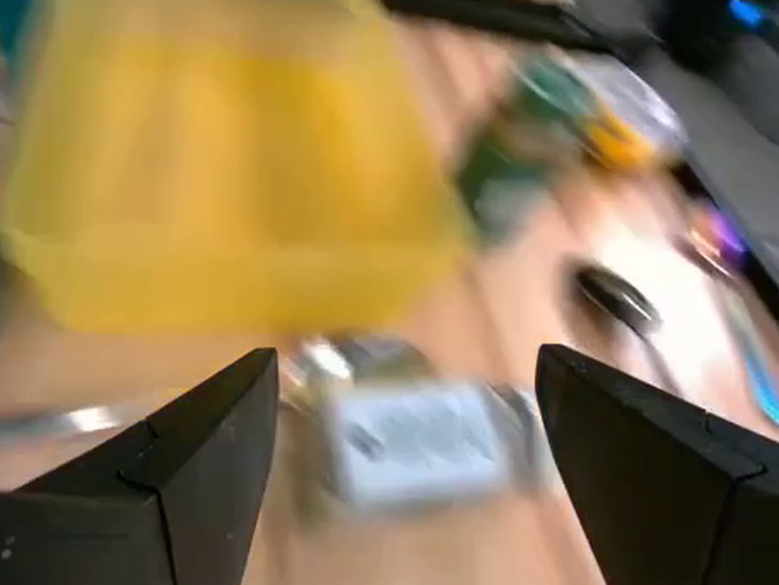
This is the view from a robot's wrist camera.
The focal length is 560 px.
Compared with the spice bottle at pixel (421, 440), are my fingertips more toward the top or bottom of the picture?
Top.

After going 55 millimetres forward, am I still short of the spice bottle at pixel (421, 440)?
Yep.

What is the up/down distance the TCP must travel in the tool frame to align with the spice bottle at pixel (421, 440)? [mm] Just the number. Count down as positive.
74

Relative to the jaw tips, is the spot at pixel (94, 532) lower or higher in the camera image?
Lower.

